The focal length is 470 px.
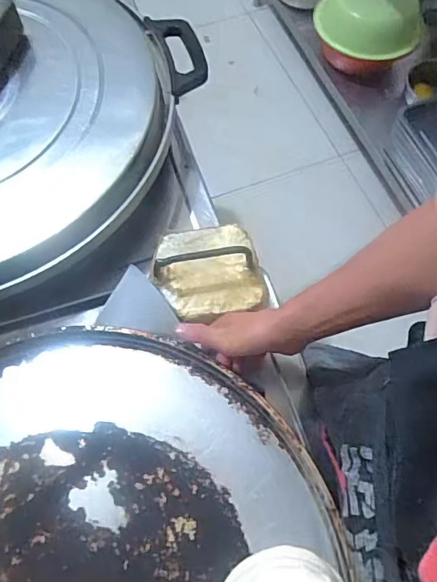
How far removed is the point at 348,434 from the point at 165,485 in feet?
0.69

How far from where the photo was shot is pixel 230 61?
1.80 m

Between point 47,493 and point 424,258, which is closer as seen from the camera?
point 424,258

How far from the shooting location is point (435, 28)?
1579mm

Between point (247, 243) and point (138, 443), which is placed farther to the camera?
point (247, 243)

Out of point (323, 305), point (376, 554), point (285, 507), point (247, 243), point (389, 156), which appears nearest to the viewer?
point (376, 554)

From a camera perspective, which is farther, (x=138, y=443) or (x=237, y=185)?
(x=237, y=185)

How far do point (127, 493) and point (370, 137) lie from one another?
1.32 meters

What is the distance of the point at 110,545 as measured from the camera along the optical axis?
0.51 metres

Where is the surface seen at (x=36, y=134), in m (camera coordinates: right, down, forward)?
(-0.248, -0.215, 0.619)

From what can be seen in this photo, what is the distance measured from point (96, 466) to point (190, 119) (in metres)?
1.64

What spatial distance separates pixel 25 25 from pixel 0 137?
0.720 ft

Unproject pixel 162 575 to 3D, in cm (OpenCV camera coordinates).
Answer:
(-5.8, 28.6, 50.2)

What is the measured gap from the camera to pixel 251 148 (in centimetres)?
192.2

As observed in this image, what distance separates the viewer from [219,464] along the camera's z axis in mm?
547

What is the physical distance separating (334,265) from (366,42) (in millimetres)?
799

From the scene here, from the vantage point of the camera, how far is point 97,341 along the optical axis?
571 millimetres

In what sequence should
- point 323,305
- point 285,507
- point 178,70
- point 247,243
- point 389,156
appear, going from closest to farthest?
point 323,305, point 285,507, point 247,243, point 178,70, point 389,156

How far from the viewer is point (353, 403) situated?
470mm

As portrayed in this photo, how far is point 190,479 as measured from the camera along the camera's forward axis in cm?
53.4

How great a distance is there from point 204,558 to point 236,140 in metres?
1.73

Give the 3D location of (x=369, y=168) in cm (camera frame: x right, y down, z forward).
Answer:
(50.2, -41.6, 158.3)

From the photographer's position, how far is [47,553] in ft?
1.65
